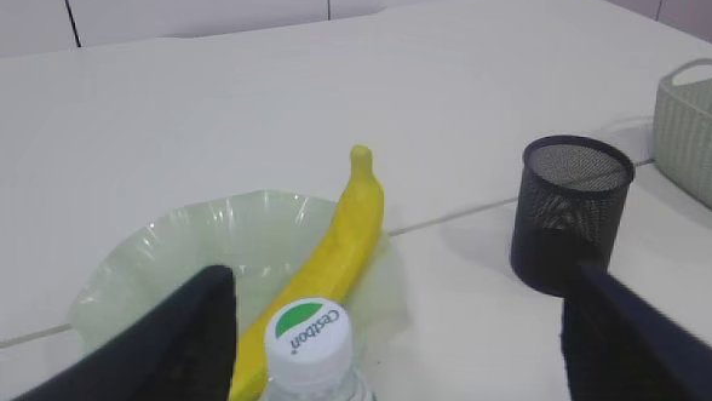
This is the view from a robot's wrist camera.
**Question:** Find the left/right offset of the yellow banana at column 340, row 258 relative to the tips of the gripper.
**Answer:** left 3.9 cm

**Question:** Would the hand remain short of the yellow banana at column 340, row 258 following a 19 cm forward move along its axis? Return a boolean.
**Answer:** true

